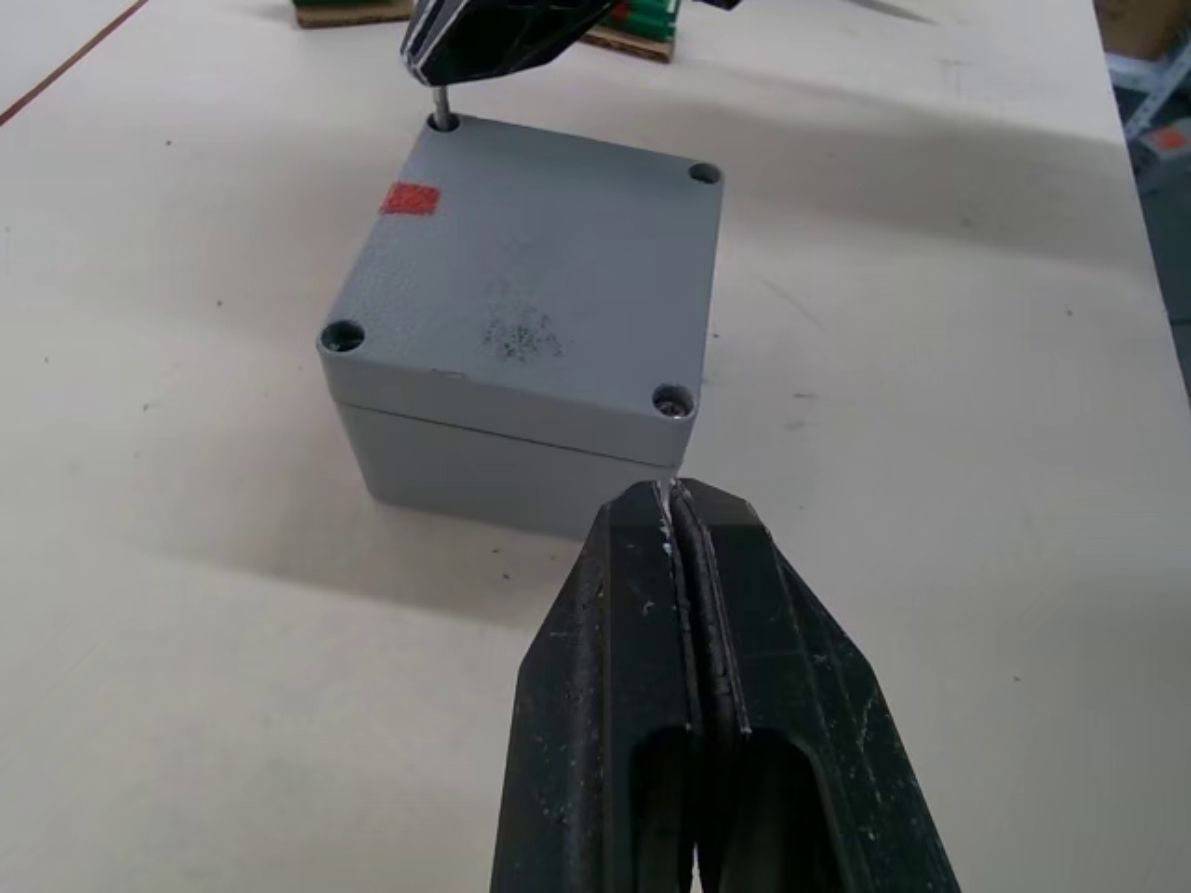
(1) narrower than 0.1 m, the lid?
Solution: yes
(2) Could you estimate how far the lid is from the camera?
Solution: The distance between the lens and the lid is 0.148 m.
